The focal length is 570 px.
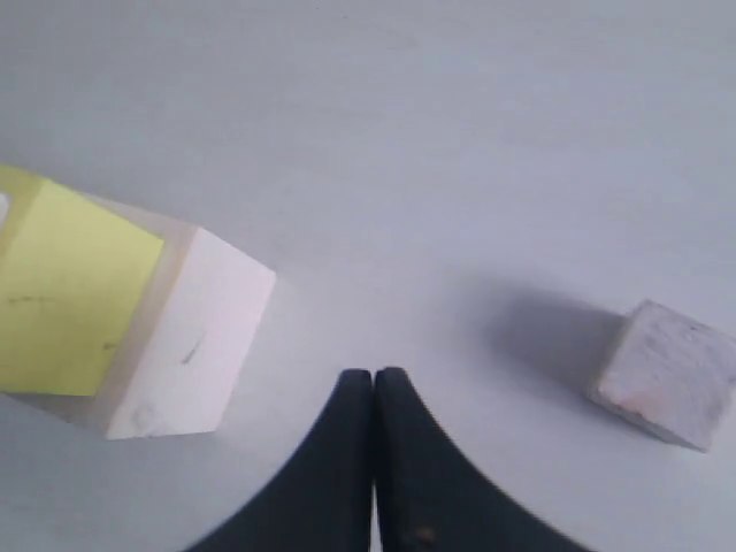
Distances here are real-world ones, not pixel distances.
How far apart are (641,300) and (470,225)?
0.078 m

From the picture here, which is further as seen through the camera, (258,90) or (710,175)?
(258,90)

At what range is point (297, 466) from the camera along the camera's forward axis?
80 mm

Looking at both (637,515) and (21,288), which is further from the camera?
(637,515)

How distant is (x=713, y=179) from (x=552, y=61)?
91 millimetres

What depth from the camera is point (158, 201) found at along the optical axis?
0.308m

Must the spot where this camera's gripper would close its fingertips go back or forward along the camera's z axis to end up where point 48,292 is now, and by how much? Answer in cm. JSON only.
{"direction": "forward", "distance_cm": 4.8}

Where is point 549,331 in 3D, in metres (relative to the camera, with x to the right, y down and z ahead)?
(0.079, 0.032, 0.246)

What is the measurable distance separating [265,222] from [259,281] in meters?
0.035

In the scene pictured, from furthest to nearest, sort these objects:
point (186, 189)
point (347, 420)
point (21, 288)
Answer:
point (186, 189) > point (21, 288) > point (347, 420)

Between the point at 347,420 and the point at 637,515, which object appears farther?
the point at 637,515

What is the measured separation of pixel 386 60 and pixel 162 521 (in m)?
0.251

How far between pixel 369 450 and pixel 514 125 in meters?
0.214

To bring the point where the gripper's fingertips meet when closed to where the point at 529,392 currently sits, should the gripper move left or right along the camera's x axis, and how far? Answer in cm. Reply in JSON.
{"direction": "right", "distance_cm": 6.8}

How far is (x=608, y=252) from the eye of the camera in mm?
248

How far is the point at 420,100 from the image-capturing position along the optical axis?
0.288 meters

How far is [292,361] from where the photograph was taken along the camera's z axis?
269mm

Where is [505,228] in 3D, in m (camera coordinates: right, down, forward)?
(0.064, -0.014, 0.261)

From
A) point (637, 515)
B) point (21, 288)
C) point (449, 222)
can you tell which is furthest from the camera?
point (449, 222)

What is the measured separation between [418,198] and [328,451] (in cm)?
20.2

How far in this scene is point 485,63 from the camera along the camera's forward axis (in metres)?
0.285

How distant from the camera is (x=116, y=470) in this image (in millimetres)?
277

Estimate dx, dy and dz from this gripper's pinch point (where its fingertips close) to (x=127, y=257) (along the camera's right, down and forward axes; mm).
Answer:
(-83, -34, 74)

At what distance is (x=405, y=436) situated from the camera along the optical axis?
0.088 meters

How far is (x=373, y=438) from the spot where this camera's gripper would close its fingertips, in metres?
0.021

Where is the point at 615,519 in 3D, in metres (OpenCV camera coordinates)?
(0.097, 0.102, 0.223)

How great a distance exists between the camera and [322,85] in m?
0.303
